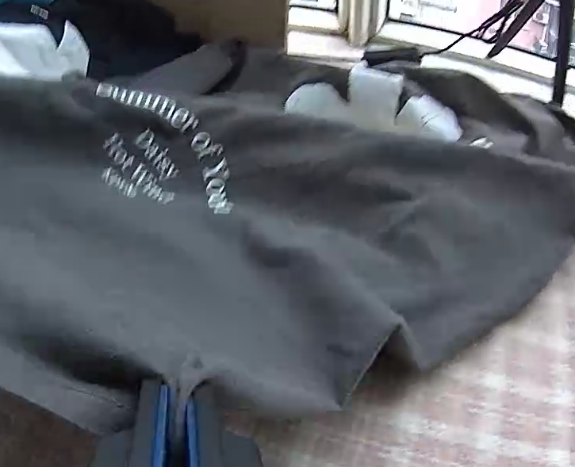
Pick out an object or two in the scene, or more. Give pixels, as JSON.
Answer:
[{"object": "grey sweatshirt", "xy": [175, 231]}]

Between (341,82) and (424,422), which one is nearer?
(424,422)

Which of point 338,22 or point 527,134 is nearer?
point 527,134

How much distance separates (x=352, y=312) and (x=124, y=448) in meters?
0.129

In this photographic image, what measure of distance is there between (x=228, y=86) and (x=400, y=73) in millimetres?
165

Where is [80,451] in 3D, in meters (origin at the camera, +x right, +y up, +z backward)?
(-0.093, -0.103, -0.198)

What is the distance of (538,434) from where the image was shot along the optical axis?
22.0 cm

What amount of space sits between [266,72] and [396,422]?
340 mm

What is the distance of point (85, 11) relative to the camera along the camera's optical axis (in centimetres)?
41.6

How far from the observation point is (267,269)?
0.205 metres

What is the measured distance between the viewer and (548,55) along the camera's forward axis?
1.886 feet

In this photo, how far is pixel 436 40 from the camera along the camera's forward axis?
0.596 metres

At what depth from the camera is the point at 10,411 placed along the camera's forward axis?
0.207 metres

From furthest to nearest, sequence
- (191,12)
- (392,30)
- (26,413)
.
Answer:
(392,30), (191,12), (26,413)

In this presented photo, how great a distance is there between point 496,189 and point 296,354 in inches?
7.86

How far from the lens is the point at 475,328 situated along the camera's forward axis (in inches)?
10.29

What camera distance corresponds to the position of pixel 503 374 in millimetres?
248

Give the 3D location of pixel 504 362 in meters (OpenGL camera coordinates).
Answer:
(0.127, -0.069, -0.254)
